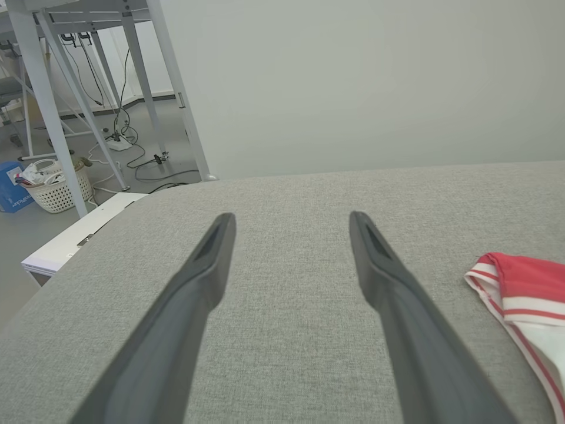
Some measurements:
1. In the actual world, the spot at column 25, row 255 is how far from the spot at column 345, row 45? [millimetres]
around 1288 millimetres
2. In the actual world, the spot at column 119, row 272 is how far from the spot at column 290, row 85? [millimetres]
around 472 millimetres
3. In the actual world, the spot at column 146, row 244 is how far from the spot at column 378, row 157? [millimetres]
around 515 millimetres
